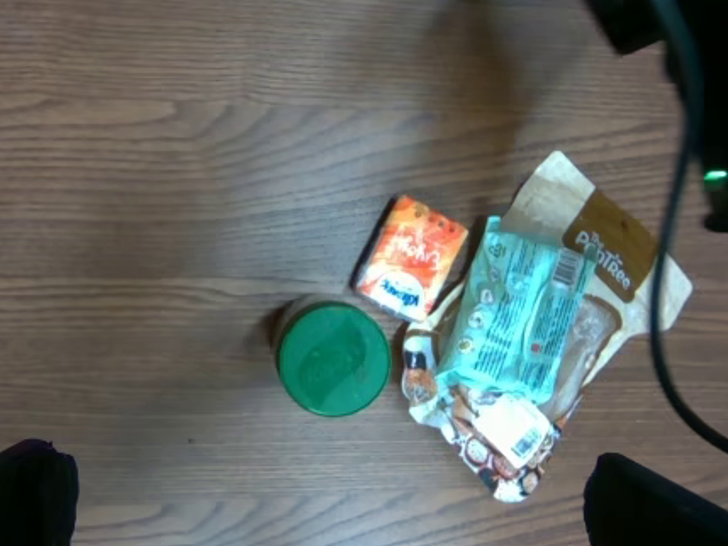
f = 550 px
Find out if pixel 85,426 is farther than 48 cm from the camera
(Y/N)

N.

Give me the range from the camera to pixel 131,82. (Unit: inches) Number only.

15

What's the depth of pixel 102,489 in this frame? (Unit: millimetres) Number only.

374

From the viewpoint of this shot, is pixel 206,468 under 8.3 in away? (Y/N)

N.

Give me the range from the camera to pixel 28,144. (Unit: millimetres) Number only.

357

